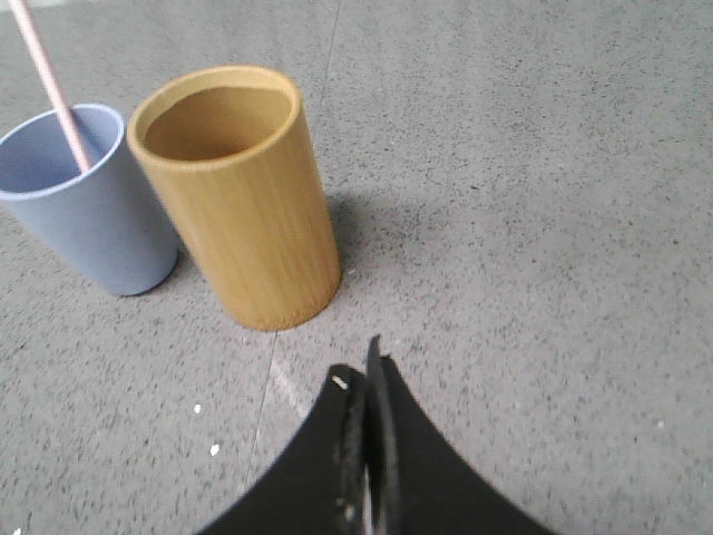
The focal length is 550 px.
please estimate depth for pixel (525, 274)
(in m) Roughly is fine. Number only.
0.33
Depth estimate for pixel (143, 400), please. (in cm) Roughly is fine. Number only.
31
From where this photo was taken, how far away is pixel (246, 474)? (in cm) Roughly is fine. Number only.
28
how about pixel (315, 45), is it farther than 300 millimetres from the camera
Yes.
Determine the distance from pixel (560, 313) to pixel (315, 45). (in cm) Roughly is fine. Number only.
37
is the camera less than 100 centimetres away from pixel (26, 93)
Yes.
